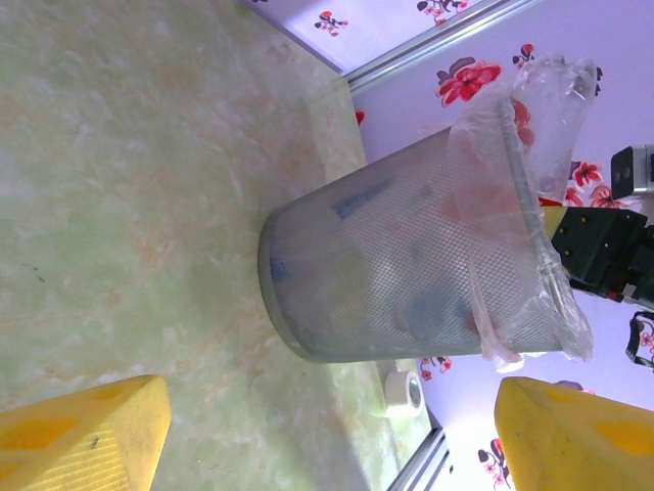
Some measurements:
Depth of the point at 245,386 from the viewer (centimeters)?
38.7 cm

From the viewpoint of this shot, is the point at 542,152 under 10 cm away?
No

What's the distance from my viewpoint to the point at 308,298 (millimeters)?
414 mm

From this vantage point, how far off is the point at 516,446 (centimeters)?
8.4 cm

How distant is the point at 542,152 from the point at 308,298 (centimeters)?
25.7 cm

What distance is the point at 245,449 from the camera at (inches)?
14.5 in

